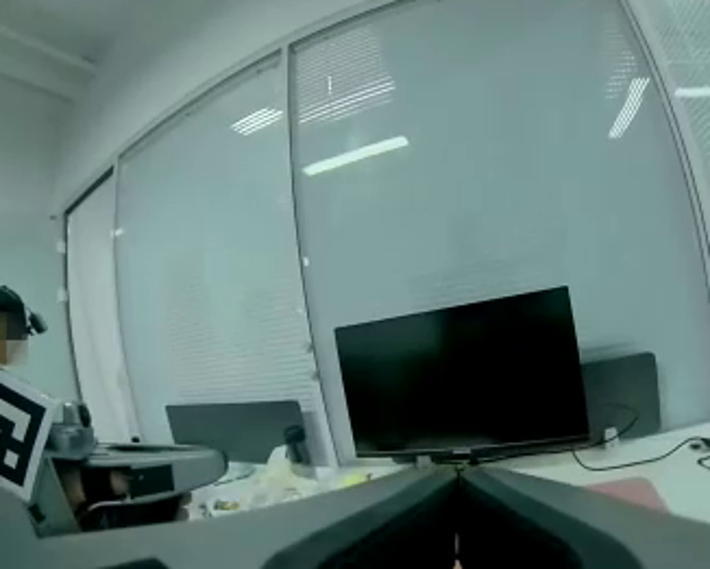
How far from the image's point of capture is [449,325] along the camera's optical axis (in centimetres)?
74.2

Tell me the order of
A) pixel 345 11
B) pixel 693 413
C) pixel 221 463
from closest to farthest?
1. pixel 221 463
2. pixel 693 413
3. pixel 345 11

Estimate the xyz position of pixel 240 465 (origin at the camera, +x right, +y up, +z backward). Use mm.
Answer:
(-482, -691, -1225)

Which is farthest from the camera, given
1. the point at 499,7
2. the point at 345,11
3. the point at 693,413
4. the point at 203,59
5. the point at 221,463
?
the point at 203,59

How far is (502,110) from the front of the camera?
85.2 cm

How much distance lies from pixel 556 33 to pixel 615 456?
126.5cm

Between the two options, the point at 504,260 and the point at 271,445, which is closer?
the point at 504,260

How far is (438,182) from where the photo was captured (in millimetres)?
937

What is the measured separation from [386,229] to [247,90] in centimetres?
93.4

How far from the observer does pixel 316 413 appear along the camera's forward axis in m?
1.11

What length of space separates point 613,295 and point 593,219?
0.22 meters

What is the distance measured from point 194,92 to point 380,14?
95.1 centimetres

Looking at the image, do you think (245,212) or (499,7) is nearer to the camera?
(499,7)

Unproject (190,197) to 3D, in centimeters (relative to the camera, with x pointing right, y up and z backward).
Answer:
(-74.2, 38.6, -148.3)

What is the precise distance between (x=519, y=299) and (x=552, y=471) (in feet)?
1.48

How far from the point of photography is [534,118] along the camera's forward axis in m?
0.81

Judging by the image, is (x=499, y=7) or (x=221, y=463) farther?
(x=499, y=7)

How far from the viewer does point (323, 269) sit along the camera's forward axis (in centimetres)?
111.6

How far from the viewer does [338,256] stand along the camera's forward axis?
3.573 ft

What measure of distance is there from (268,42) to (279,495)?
5.601ft

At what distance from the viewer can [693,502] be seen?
0.32 metres

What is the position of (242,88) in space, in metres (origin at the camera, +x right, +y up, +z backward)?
(-0.515, 0.833, -1.370)

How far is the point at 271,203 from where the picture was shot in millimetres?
1234
